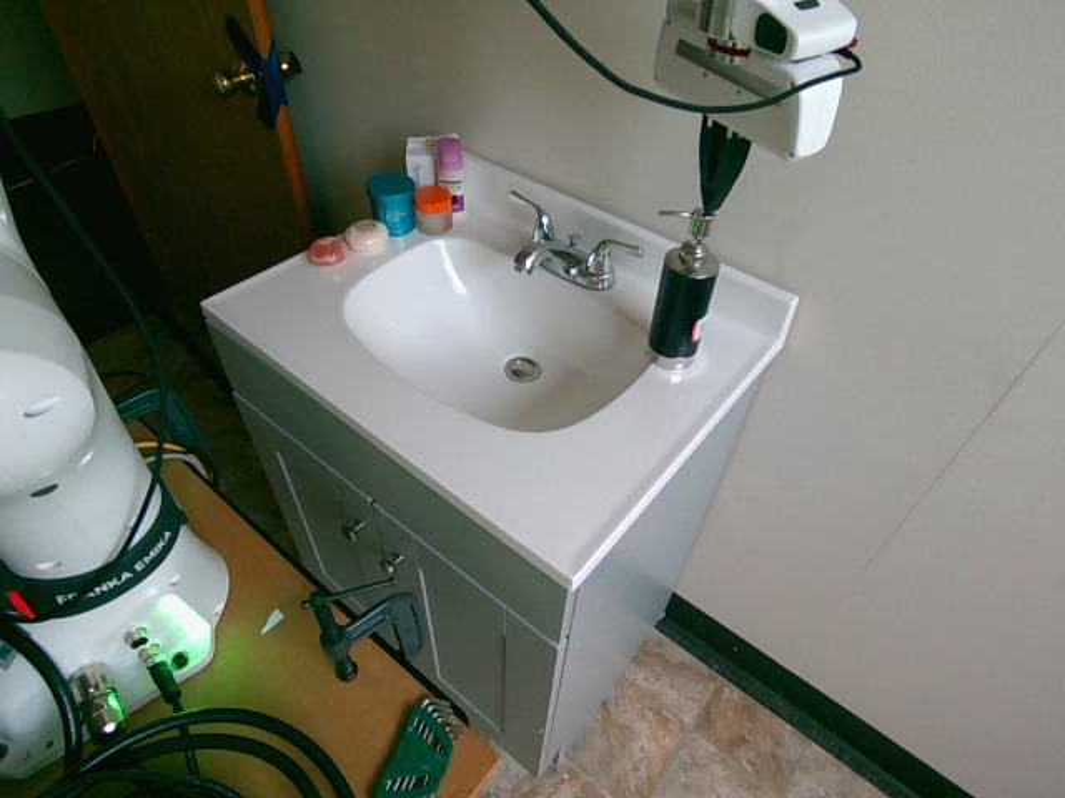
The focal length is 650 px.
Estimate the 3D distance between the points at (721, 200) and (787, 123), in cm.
13.3
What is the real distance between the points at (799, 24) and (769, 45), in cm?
2.6
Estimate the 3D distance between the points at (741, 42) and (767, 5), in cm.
4.5
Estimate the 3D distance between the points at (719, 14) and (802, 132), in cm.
11.5
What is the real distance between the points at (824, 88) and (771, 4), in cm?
7.5
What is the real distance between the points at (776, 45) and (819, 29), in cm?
3.1
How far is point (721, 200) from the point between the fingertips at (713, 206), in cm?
1.5
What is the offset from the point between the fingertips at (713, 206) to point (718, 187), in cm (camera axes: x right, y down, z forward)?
-0.4, -1.0, -3.4
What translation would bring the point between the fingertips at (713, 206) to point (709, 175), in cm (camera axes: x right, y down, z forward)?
-1.2, -2.2, -3.0
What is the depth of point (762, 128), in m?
0.555
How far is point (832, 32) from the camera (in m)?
0.483
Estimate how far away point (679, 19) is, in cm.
59.2
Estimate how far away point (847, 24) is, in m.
0.488
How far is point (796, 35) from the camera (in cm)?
47.9
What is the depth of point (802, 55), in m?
0.485
